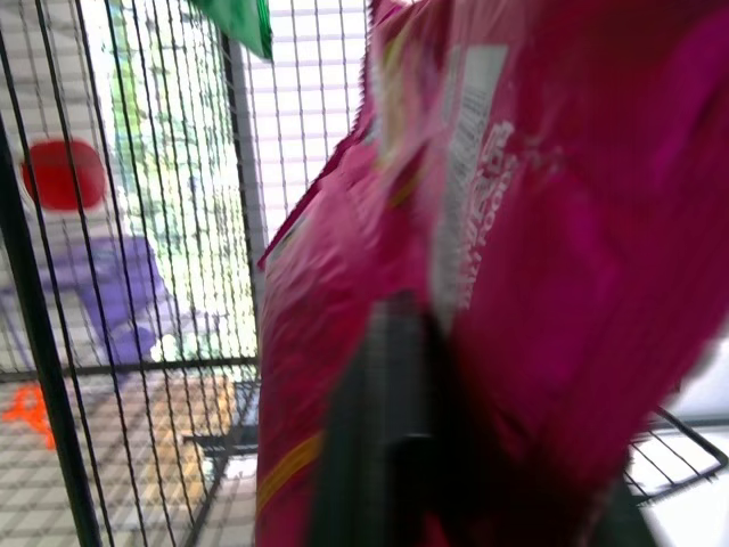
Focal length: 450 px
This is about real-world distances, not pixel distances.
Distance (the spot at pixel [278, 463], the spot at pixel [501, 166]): 76 millimeters
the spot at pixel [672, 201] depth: 45 millimeters
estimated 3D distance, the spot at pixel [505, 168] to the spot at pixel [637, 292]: 25 millimeters
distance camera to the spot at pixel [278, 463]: 97 millimeters
